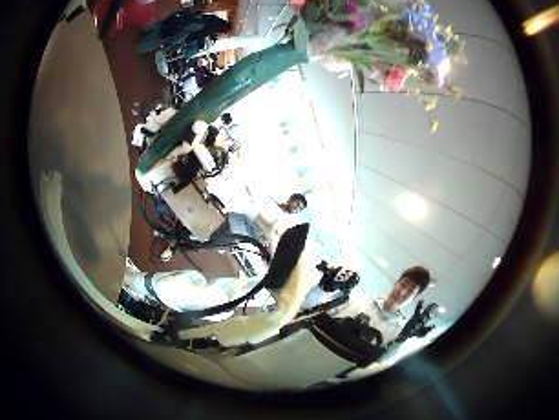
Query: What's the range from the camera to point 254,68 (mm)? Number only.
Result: 82
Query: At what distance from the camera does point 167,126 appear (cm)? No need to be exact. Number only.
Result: 11
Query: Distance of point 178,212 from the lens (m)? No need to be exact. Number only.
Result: 0.13
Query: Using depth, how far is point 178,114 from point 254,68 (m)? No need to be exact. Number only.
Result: 0.10
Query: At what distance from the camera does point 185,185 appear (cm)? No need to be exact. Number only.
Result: 14
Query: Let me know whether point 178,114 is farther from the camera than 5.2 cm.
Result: yes
